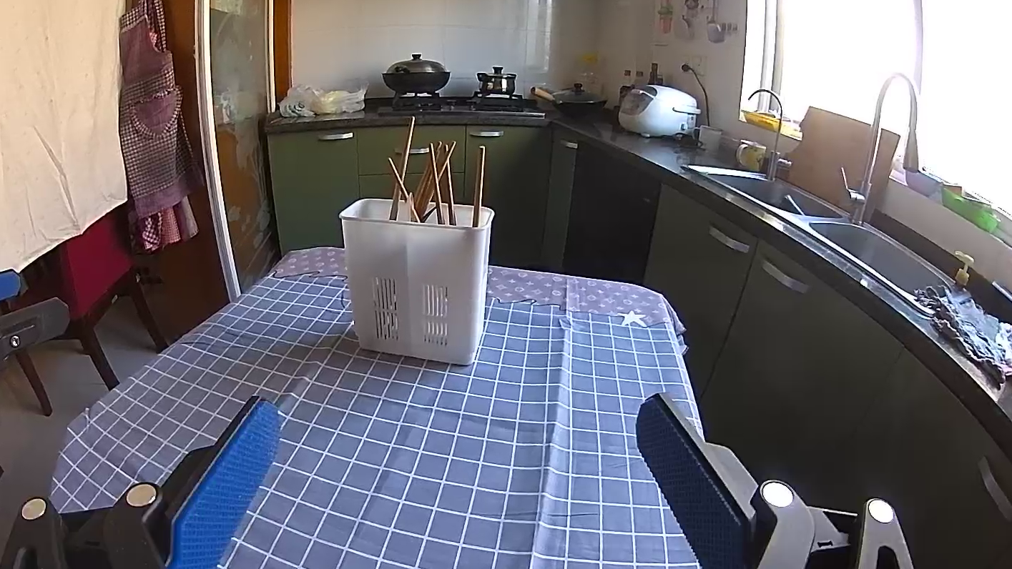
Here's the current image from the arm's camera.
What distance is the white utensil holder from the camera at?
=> Around 0.420 meters
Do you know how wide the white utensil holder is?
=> Around 0.138 meters
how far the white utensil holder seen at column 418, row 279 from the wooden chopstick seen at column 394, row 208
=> Around 0.085 meters
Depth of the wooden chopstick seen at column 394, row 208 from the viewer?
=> Around 0.451 meters
